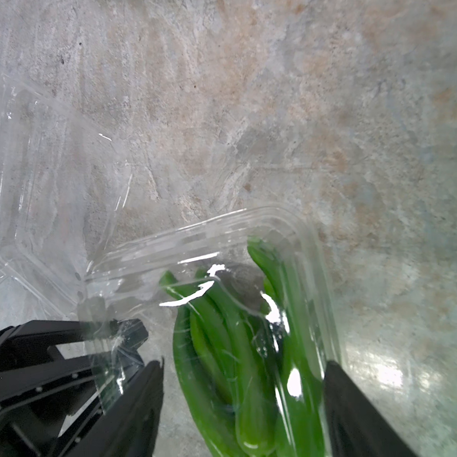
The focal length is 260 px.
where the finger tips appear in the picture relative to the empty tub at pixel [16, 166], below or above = below
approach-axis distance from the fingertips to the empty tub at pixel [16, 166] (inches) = 8.2
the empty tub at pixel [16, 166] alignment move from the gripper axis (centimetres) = left: 25.2; up: 2.1
